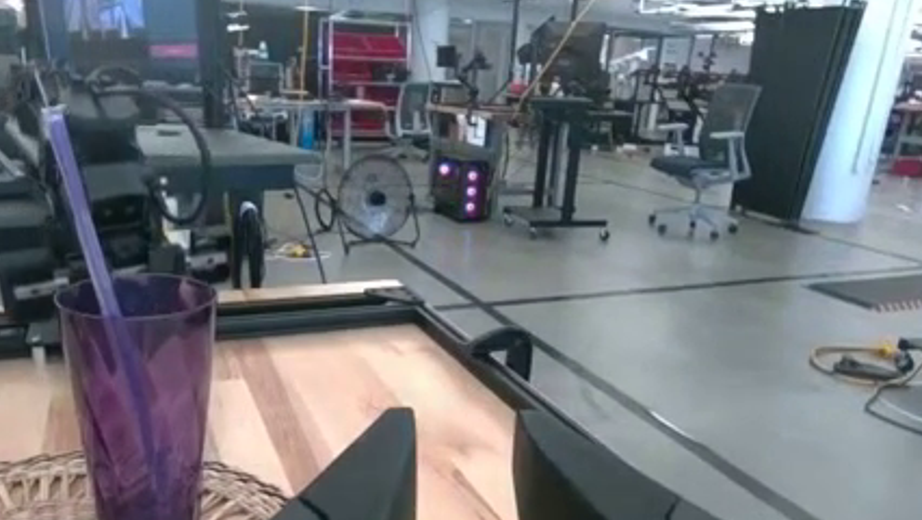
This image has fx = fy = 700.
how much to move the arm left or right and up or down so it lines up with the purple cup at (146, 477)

left 15.7 cm; down 17.0 cm

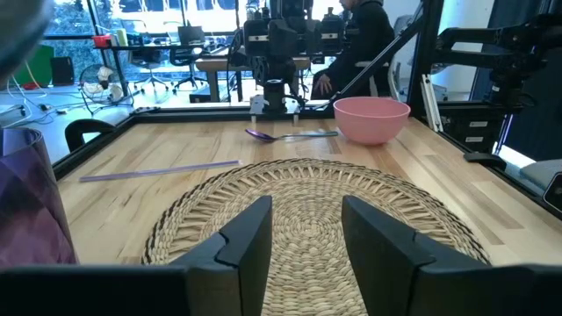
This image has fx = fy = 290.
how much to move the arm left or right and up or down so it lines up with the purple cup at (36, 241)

left 20.9 cm; down 8.4 cm

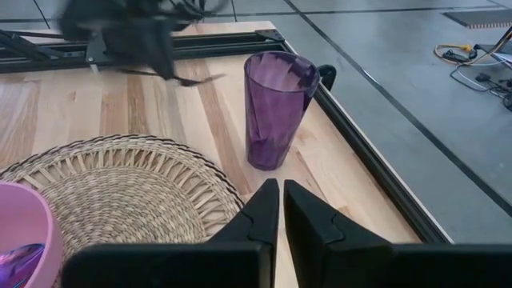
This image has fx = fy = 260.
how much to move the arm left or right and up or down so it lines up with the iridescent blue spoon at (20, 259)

left 24.0 cm; down 13.5 cm

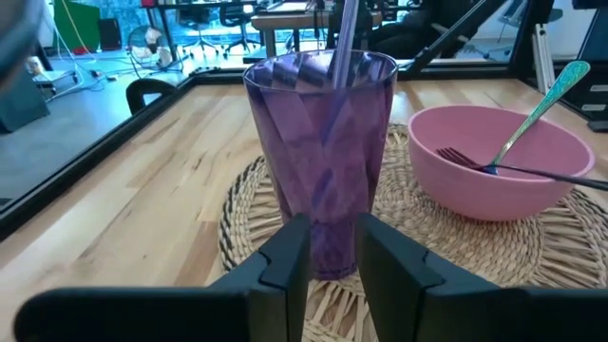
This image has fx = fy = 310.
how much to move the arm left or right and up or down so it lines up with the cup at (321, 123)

left 0.2 cm; up 2.5 cm

